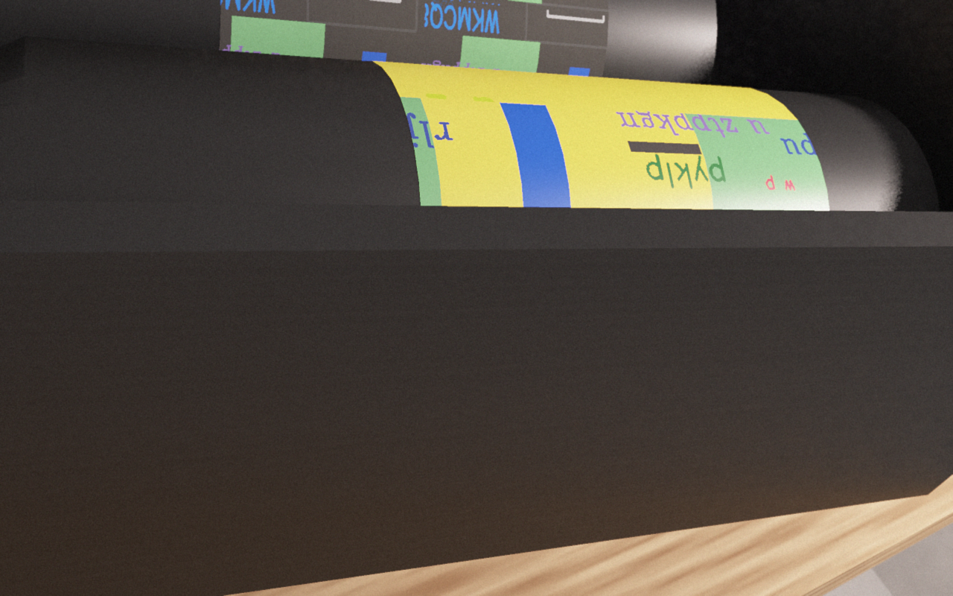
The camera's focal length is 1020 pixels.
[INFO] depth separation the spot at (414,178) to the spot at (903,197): 58 millimetres
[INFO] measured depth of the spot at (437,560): 257 millimetres
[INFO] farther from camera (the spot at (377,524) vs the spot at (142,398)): the spot at (377,524)
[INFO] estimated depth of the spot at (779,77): 374 millimetres
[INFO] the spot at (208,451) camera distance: 187 millimetres
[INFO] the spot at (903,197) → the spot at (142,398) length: 210 millimetres
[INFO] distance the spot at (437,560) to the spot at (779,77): 224 millimetres
